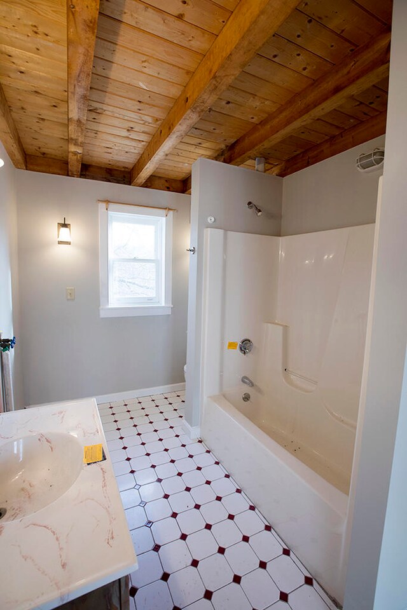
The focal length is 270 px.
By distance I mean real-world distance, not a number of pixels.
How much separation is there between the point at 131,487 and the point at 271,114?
2.71 m

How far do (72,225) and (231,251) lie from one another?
1609 millimetres

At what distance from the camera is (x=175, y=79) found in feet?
4.91

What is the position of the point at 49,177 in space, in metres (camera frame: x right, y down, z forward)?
(-1.45, -1.20, 2.56)

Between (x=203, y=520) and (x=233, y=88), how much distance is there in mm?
2557

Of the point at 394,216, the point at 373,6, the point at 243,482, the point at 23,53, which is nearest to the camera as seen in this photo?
the point at 394,216

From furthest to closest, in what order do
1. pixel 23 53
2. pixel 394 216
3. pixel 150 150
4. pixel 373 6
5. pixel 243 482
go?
pixel 150 150 → pixel 243 482 → pixel 23 53 → pixel 373 6 → pixel 394 216

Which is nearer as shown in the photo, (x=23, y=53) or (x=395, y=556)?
(x=395, y=556)

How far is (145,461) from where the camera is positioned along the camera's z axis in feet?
6.89

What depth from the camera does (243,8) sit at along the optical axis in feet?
3.43

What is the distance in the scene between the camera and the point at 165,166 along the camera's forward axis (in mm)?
2801

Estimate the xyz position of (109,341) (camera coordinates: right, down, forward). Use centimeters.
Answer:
(-102, 40, 295)

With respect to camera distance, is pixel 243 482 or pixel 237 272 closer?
pixel 243 482

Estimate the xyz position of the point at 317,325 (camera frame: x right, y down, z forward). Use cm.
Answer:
(91, 16, 216)

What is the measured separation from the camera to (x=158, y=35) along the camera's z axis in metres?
1.23

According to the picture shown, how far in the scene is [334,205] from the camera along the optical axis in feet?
7.02

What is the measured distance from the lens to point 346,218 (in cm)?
205

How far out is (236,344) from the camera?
7.71 feet

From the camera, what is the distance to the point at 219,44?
1206 mm

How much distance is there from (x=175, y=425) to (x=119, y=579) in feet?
6.35

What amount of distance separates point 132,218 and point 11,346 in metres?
1.82

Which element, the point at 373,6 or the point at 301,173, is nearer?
the point at 373,6

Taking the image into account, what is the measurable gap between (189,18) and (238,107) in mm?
707
